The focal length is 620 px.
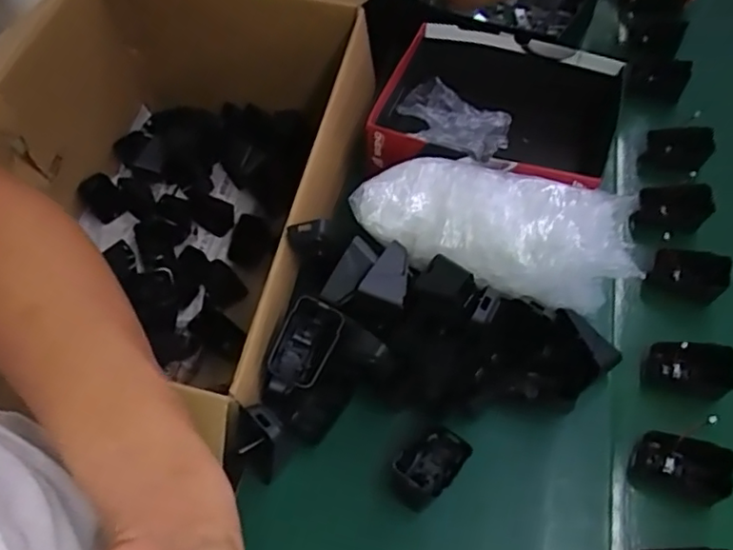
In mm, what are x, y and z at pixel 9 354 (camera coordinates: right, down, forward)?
(-172, 38, 298)

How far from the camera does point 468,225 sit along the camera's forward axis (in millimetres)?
540

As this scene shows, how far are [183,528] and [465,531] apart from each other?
298 mm

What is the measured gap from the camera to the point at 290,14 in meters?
0.78

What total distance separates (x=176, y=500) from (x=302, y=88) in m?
0.68

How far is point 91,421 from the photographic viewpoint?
28.5 centimetres

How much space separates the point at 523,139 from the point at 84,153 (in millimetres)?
615

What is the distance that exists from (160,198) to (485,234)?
0.53 meters

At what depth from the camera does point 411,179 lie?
55.7cm

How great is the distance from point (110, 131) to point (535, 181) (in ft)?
2.11

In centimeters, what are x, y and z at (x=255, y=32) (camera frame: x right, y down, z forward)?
(-14.9, -32.5, 83.3)

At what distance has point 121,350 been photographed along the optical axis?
30.1cm

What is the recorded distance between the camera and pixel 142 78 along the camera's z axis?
0.89m

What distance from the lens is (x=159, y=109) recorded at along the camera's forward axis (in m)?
0.93

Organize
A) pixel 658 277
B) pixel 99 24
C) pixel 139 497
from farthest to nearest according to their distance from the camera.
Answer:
pixel 99 24 > pixel 658 277 > pixel 139 497

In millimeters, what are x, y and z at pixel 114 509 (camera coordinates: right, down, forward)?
(-108, 101, 266)

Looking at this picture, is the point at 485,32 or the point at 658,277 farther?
the point at 485,32

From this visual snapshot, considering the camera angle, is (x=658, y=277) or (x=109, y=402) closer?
(x=109, y=402)

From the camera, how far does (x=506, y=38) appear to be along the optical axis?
72.3 cm

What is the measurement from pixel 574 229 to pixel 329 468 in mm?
288

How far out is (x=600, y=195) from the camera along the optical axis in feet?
1.79

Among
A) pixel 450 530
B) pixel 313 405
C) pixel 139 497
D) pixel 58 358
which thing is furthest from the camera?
pixel 313 405

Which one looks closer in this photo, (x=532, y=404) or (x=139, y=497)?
(x=139, y=497)
